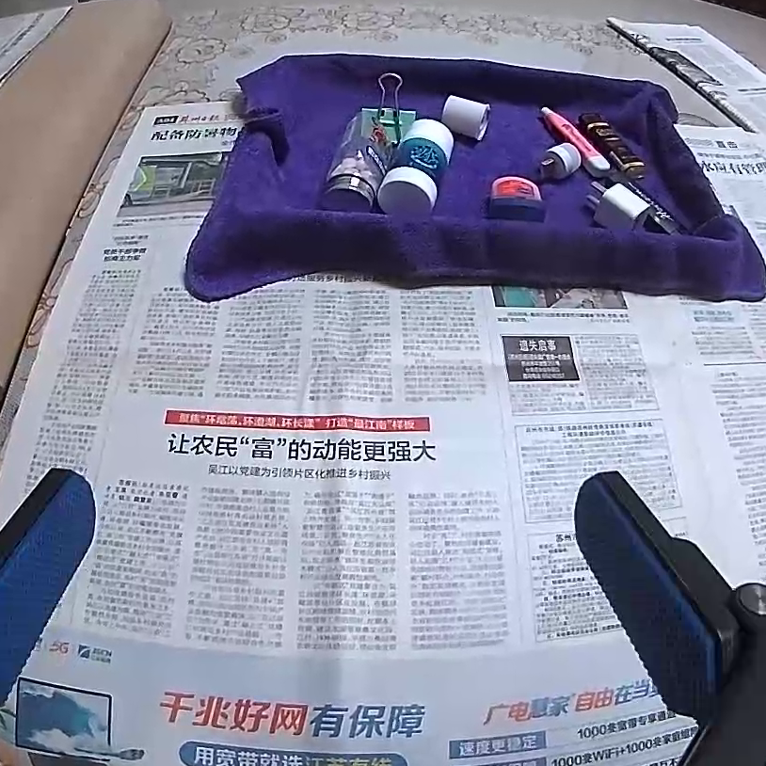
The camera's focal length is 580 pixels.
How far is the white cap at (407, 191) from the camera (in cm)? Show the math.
Actual span ≈ 3.6 cm
Edge pixels: (377, 191), (437, 191)
Span in the image = 437 − 377 = 60 px
Distance = focal length × actual span ÷ span in the image = 580 × 3.6 ÷ 60 = 34.8 cm
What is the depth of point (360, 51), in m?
0.532
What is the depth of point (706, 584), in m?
0.066
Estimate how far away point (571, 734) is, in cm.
18.2
